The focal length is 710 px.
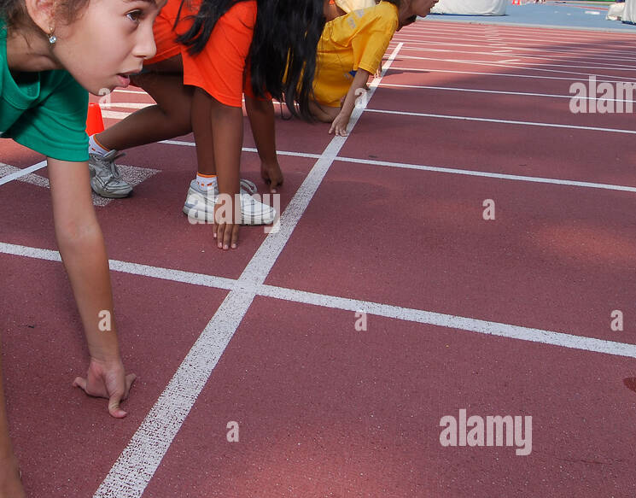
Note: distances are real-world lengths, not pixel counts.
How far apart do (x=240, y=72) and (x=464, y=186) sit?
2.24 metres

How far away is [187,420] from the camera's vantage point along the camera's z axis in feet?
7.19

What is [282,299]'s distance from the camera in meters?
3.07

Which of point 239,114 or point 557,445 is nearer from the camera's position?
point 557,445

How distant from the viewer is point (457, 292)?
3323 mm

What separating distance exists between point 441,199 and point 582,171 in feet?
5.22

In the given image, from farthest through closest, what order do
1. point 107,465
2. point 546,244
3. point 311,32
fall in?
point 546,244, point 311,32, point 107,465

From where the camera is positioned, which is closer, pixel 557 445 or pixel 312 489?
pixel 312 489

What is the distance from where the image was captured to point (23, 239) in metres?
3.38

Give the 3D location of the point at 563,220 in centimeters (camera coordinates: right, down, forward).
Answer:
(145, -17, 449)

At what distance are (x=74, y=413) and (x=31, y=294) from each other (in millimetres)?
888

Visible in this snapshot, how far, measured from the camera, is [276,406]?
7.62ft

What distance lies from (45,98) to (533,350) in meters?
2.01

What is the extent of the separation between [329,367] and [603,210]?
289cm

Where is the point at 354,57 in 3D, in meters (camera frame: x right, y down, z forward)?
(0.28, -1.54, 5.81)

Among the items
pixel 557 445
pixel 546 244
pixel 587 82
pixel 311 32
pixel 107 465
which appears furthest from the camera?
pixel 587 82

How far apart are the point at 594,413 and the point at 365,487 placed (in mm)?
932

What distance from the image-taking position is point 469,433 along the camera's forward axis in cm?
232

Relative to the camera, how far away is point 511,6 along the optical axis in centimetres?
4080

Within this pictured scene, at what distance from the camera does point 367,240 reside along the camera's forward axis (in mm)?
3880

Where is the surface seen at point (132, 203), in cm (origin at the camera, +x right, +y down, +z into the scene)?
(-108, -26, 405)

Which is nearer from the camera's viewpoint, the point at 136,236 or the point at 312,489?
the point at 312,489

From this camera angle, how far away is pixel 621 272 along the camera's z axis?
374 centimetres
